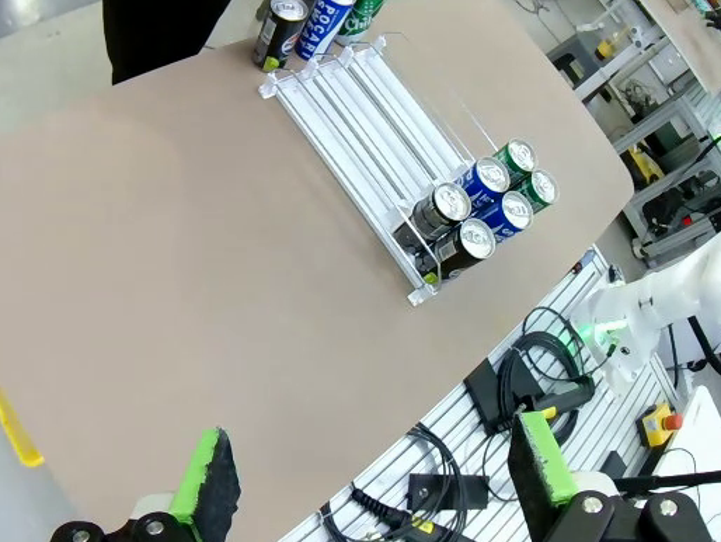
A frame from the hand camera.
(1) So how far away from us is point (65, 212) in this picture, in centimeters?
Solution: 52.8 cm
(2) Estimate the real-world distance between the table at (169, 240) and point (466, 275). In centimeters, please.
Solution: 42.1 cm
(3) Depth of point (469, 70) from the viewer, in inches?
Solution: 35.5 in
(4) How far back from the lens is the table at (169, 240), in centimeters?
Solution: 57.3 cm
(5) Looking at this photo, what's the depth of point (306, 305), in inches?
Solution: 24.5 in
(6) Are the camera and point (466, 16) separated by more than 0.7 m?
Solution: Yes
